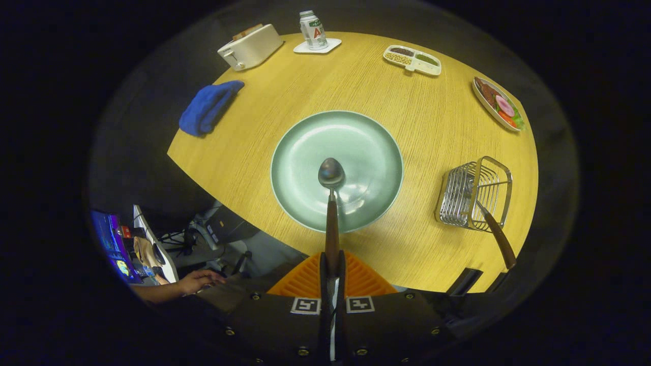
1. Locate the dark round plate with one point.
I don't see the dark round plate anywhere in the frame.
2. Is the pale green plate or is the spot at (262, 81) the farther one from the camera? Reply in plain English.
Farther: the spot at (262, 81)
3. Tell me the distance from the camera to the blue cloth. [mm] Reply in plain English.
About 280 mm from the camera.
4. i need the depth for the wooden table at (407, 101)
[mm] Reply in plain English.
Estimated at 272 mm.
